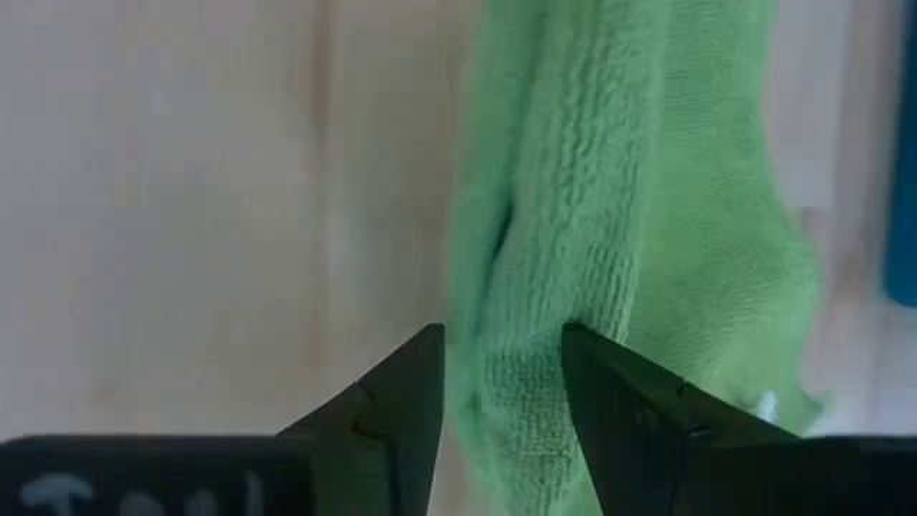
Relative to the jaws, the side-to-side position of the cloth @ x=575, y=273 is 0.014 m right.
